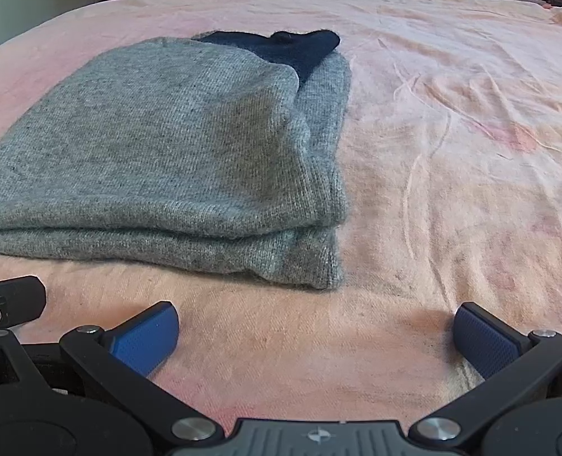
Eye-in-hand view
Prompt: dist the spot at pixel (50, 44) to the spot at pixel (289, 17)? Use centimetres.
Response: Roughly 34.7 cm.

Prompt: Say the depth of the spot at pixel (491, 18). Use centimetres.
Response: I'd estimate 48.3 cm.

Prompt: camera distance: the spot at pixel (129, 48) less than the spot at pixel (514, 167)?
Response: No

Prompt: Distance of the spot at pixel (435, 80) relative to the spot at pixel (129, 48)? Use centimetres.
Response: It comes to 24.0 cm.

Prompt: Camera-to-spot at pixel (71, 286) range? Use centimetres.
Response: I'd say 15.9 cm.

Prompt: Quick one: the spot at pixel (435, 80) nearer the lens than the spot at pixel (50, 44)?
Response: Yes

